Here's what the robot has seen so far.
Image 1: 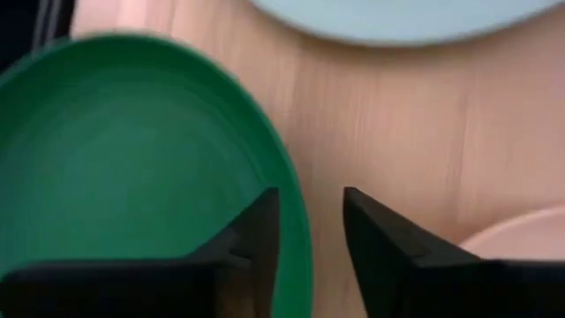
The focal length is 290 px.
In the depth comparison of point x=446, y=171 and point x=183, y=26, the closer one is point x=446, y=171.
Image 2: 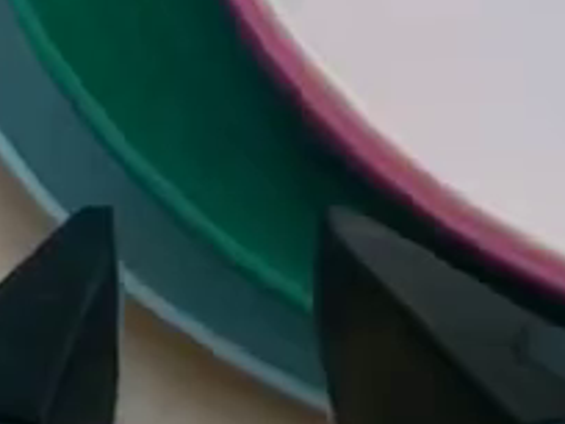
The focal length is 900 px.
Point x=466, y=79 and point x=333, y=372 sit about 10 centimeters from each other.
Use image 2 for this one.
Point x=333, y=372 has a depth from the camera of 10 centimeters.
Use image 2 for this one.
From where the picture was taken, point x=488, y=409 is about 7 centimeters away.
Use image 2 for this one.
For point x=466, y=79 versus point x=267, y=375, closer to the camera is point x=267, y=375.
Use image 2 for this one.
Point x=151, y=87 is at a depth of 17 centimeters.
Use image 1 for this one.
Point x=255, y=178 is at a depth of 15 centimeters.
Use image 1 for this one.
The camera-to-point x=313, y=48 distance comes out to 16 centimeters.
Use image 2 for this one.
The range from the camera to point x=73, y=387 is 7 centimeters.
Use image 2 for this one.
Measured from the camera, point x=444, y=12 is 19 centimeters away.
